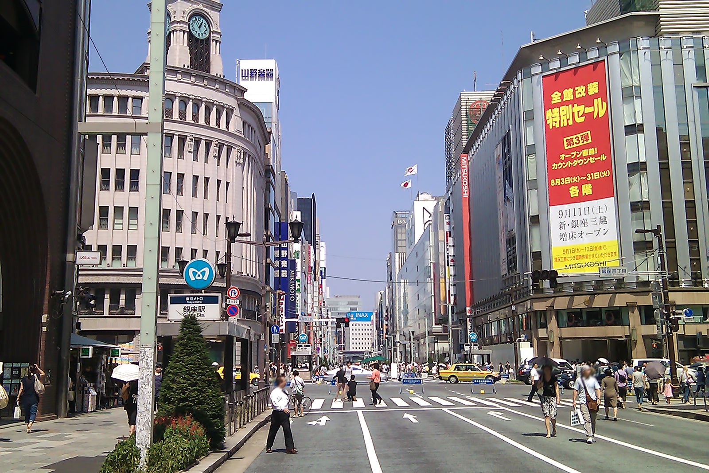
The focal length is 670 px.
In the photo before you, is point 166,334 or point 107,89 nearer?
point 166,334

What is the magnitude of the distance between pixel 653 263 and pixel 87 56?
4741cm

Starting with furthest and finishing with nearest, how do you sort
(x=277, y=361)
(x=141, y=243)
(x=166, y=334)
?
(x=141, y=243) → (x=277, y=361) → (x=166, y=334)

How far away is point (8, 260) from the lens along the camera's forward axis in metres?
22.8

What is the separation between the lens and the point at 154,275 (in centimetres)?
1088

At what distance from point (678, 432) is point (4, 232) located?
21.9 meters

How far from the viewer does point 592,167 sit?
59.5 m

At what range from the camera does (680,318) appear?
2090 inches

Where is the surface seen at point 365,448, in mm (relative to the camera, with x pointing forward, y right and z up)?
(15867, 255, -4983)

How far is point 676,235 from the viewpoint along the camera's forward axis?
5647 centimetres

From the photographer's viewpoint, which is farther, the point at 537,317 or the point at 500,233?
the point at 500,233

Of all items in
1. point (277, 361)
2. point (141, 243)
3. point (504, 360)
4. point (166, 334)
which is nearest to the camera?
point (166, 334)

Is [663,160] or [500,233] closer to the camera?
[663,160]

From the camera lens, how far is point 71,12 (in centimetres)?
2552

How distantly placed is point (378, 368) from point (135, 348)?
2489cm

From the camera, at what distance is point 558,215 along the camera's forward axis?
200ft

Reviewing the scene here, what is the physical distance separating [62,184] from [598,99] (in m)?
48.6

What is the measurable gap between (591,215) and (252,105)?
33.9m

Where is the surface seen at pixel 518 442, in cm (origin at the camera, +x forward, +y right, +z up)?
(1627, 396, -496)

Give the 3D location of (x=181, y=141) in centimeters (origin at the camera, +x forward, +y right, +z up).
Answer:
(5944, -1521, 836)

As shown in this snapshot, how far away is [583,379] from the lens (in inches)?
657

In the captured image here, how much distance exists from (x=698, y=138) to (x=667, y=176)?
13.3 ft

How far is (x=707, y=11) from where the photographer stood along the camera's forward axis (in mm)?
62219
